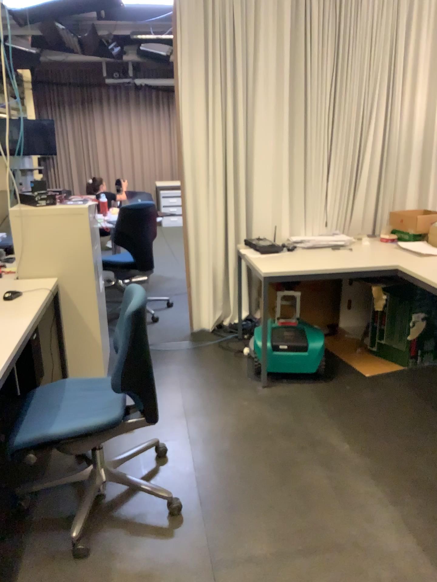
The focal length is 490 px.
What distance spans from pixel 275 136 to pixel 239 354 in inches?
62.9

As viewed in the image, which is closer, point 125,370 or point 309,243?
point 125,370

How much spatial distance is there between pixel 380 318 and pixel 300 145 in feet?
4.52

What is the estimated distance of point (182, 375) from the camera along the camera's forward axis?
3176mm

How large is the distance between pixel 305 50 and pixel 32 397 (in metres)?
2.86

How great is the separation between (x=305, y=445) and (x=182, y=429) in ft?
2.10

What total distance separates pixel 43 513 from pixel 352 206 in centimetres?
294

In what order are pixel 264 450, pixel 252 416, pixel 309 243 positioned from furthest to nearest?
pixel 309 243, pixel 252 416, pixel 264 450

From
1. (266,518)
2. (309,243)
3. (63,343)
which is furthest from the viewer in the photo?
(309,243)

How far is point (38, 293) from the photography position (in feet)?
7.98

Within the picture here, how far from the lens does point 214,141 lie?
3.50 metres

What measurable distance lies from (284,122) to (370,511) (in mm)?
2608

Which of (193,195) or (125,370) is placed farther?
(193,195)

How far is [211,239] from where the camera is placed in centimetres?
373

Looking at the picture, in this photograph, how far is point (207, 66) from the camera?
333 centimetres

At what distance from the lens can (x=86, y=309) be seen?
284 cm

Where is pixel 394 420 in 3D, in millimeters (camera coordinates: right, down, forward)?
(930, 701, 2598)

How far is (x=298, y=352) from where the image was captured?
9.81 ft

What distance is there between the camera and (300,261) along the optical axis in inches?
119

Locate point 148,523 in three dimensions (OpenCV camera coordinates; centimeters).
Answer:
(-28, 93, 193)

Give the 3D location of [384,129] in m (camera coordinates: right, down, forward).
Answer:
(1.22, -1.18, 3.61)

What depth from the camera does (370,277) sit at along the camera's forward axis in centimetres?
306

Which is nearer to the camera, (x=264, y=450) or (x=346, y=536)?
(x=346, y=536)
